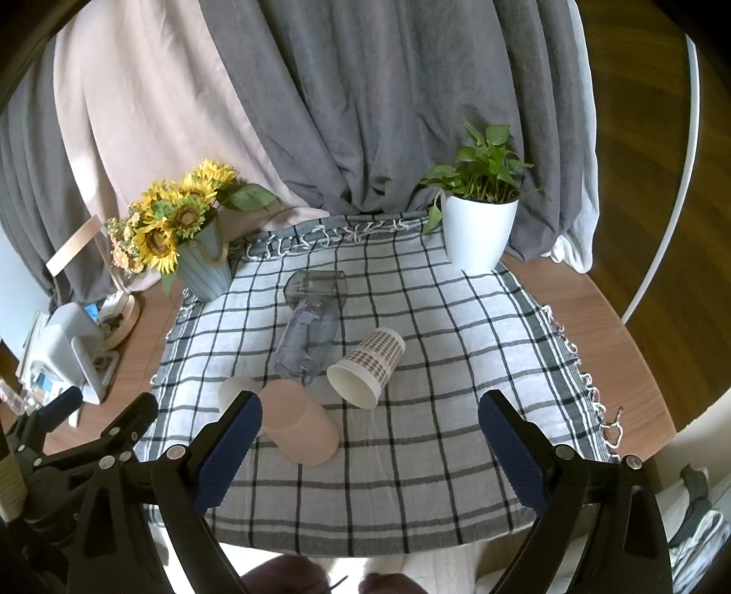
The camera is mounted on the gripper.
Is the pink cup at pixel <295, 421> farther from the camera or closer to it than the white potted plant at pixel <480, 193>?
closer
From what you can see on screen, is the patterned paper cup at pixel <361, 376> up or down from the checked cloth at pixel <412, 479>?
up
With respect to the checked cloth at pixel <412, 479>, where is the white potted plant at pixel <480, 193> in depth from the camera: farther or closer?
farther
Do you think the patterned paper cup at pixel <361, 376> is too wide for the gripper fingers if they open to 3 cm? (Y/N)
Y
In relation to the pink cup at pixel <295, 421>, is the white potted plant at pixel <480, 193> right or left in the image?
right
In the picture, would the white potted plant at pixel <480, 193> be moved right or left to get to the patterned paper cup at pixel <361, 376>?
left
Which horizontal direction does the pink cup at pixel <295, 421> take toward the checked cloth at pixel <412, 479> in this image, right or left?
right
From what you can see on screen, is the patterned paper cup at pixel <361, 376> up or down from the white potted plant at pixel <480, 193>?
down
